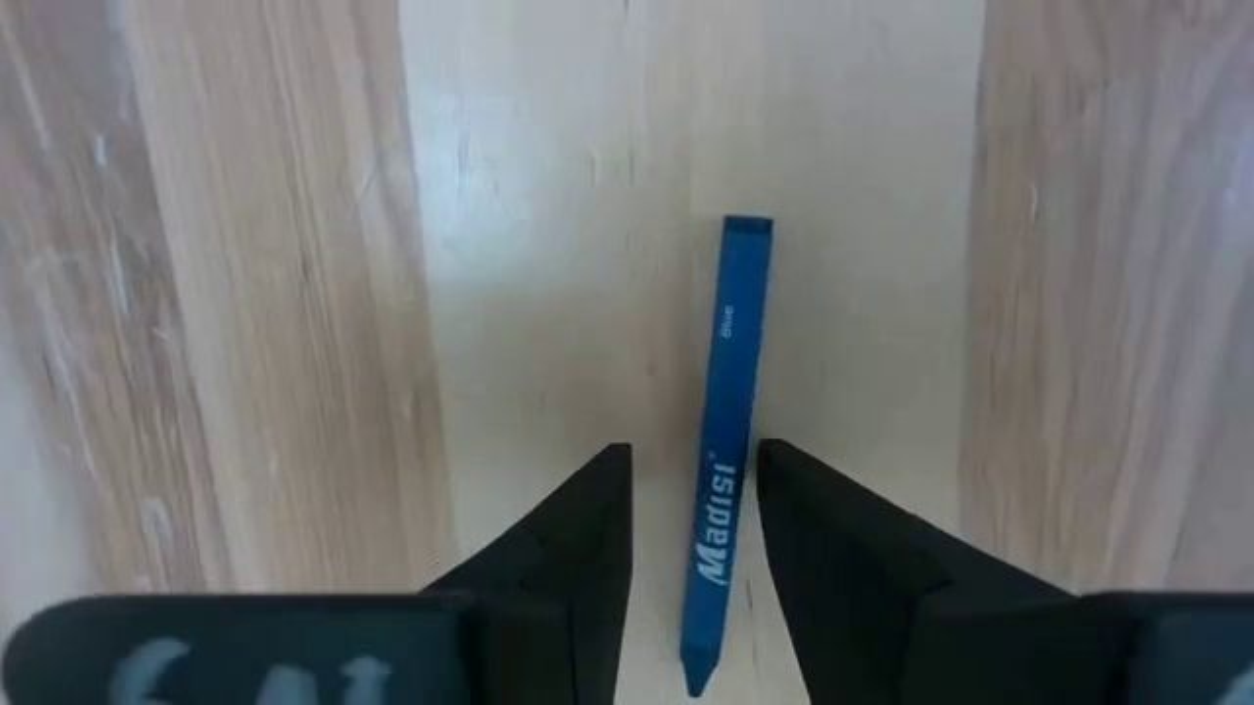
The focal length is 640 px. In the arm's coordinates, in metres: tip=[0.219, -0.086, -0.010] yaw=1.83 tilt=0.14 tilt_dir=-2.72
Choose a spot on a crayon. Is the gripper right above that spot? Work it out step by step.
Crayon: pixel (720, 449)
Spot straight below the gripper: (692, 469)
Gap right in the picture ≈ 0.004 m
Gap up in the picture ≈ 0.006 m
Picture right, in the arm's axes = (cos(yaw), sin(yaw)) = (cos(1.83), sin(1.83)) = (-0.256, 0.967)
Picture up, in the arm's axes = (-sin(yaw), cos(yaw)) = (-0.967, -0.256)
Move = gap right · picture right + gap up · picture up = 0.004 · (-0.256, 0.967) + 0.006 · (-0.967, -0.256) = (-0.007, 0.002) m
New position = tip + move = (0.219, -0.086) + (-0.007, 0.002) = (0.212, -0.084) m
Length of the move = √((-0.007)² + 0.002²) = 0.007 m
Lined up (within 0.02 m)? 0.007 < 0.02, so yes
